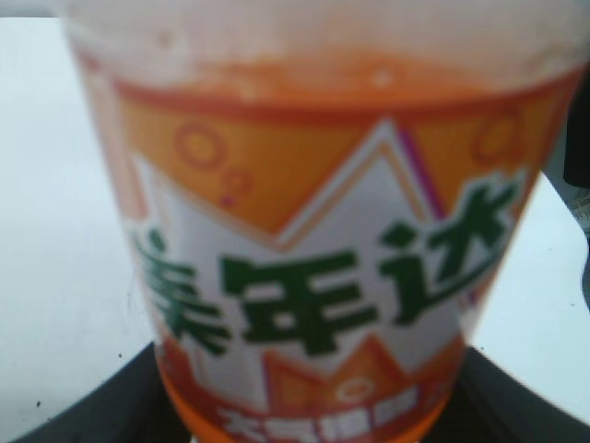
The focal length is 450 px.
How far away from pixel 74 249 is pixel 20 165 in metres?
0.091

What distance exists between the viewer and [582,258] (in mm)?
230

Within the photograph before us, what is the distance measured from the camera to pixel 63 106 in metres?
0.335

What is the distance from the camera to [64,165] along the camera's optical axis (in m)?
0.281

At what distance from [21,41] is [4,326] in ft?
1.111

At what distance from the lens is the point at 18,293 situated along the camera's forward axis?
20.7 centimetres

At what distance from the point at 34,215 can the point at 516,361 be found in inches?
9.66

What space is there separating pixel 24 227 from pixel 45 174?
4.6 centimetres

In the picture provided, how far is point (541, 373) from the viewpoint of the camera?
183 millimetres

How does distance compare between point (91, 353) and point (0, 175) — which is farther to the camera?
point (0, 175)

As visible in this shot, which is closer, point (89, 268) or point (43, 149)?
point (89, 268)

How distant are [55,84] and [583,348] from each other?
386mm

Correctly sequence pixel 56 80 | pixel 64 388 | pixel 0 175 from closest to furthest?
pixel 64 388, pixel 0 175, pixel 56 80

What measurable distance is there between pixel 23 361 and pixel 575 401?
0.705 feet

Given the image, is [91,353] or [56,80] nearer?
[91,353]

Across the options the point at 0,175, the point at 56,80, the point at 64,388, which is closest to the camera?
the point at 64,388

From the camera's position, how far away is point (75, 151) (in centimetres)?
29.3

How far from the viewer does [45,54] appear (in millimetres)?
404

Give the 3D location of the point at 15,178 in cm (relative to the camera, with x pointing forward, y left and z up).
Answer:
(27.1, 16.6, 1.6)

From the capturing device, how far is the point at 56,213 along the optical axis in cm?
24.8

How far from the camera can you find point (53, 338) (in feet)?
0.621

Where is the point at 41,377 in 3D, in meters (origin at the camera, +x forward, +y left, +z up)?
(0.176, 0.098, -0.066)

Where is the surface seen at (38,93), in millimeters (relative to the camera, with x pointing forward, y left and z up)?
(351, 197, 86)
